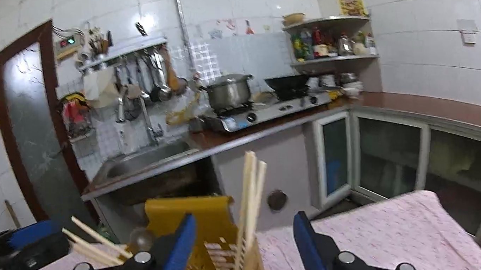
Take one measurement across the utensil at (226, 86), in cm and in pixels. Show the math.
True span ≈ 18.1 cm
Opposite edges: (225, 75), (230, 108)
Span in the image = sqrt((230 - 225)^2 + (108 - 75)^2) = 33 px
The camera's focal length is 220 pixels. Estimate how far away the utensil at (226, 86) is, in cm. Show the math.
Depth = focal length * true span / span in the image = 220 * 18.1 / 33 = 120.7 cm
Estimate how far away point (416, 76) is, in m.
1.141
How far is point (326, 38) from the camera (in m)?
1.487
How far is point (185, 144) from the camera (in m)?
1.118
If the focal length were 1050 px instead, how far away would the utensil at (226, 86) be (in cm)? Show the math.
Depth = focal length * true span / span in the image = 1050 * 18.1 / 33 = 575.9 cm
